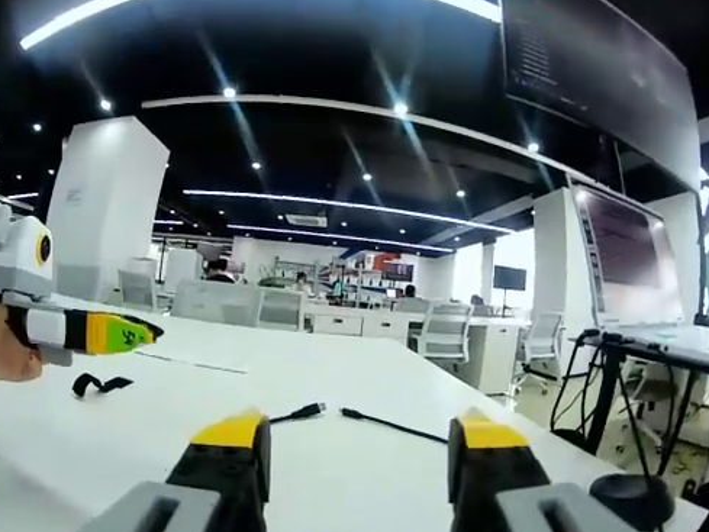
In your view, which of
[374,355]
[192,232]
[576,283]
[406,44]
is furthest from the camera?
[192,232]

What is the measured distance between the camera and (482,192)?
440.8 centimetres

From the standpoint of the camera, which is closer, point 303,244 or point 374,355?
point 374,355

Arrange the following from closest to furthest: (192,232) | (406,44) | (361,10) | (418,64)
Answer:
1. (361,10)
2. (406,44)
3. (418,64)
4. (192,232)

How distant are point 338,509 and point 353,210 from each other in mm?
4992

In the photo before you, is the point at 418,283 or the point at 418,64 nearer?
the point at 418,64

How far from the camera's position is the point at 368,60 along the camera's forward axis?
215.0cm

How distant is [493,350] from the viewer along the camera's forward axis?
100.33 inches

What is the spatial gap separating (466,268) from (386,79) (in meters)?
3.769

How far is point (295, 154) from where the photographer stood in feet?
12.488

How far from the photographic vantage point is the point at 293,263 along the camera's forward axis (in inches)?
194.58

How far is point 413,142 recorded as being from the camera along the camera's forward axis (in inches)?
131.97

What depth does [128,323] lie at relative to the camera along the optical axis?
0.493 ft

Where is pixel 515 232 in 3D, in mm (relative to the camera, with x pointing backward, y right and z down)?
(-5198, 3043, -644)

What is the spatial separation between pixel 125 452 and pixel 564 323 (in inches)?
158.83

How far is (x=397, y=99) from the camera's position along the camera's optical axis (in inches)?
103.88

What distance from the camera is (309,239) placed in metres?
5.030

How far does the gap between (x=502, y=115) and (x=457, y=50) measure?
99.1cm

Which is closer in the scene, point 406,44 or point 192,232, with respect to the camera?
point 406,44

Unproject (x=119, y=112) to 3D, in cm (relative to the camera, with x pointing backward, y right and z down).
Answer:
(-225.0, -253.0, -167.8)

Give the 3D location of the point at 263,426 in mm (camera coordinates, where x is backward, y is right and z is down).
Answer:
(-98, -34, 59)

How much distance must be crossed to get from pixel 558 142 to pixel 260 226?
15.117 feet

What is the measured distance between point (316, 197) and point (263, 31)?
3.164 m
